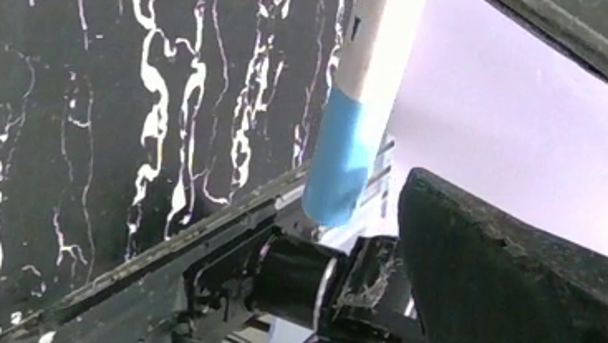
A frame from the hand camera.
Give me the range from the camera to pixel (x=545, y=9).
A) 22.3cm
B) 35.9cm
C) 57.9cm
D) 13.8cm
D
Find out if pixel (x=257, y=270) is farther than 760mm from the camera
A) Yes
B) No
B
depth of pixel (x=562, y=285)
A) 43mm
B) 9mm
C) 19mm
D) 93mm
D
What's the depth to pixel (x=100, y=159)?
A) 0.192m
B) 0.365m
B
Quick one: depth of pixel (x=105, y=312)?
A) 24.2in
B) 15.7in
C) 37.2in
B
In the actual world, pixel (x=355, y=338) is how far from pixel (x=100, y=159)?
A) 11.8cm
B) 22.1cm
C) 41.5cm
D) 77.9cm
B
